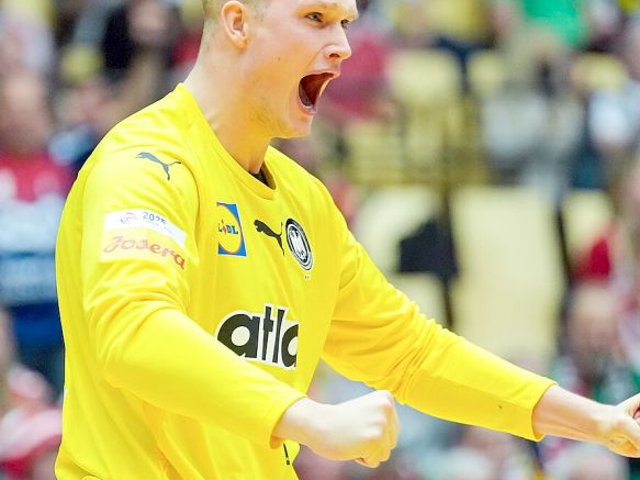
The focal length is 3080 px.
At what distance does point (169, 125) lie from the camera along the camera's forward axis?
6.68 m

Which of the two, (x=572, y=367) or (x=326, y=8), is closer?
(x=326, y=8)

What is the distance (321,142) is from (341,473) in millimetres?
4492

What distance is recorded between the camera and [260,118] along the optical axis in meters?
6.83

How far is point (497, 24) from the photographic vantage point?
21369 mm

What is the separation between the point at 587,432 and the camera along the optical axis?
22.7 feet

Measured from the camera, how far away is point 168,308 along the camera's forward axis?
5650 millimetres

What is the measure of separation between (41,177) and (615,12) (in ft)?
25.2

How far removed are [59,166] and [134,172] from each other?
32.4ft

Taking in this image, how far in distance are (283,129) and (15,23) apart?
10996 mm

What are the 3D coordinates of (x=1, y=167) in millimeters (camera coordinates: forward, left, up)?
(15791, 1632, 371)

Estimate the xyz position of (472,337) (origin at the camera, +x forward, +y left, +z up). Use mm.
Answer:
(18290, -905, -579)

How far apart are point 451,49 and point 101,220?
50.8 feet

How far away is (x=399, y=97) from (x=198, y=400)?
1511cm

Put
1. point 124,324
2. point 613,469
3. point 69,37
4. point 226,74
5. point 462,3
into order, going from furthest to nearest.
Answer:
point 462,3
point 69,37
point 613,469
point 226,74
point 124,324

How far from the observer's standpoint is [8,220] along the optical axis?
15.5 m

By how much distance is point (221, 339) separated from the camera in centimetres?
652

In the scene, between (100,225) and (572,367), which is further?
(572,367)

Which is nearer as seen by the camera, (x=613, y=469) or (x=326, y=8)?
(x=326, y=8)

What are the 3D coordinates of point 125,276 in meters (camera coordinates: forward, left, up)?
(5.75, 0.36, -0.07)

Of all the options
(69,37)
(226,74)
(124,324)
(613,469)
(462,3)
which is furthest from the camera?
(462,3)

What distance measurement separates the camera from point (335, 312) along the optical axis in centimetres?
752

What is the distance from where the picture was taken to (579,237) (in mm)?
19155
